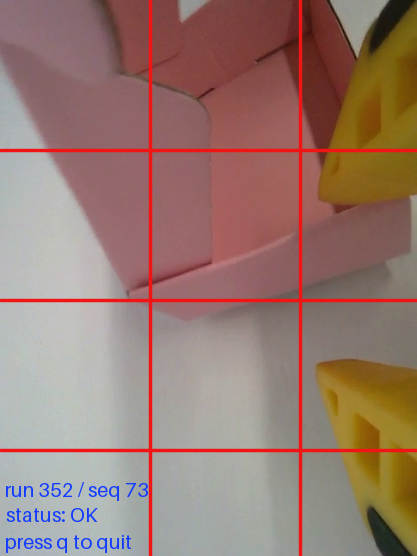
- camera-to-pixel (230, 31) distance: 19.6 centimetres
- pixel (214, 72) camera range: 21.3 centimetres
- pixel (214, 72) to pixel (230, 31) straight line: 2.4 centimetres
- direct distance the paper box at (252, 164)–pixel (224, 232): 4.2 centimetres
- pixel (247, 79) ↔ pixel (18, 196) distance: 22.2 centimetres
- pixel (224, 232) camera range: 18.7 centimetres
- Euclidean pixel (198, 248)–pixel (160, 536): 14.1 centimetres
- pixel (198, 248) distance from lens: 11.9 centimetres
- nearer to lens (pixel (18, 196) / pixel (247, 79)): Pixel (247, 79)
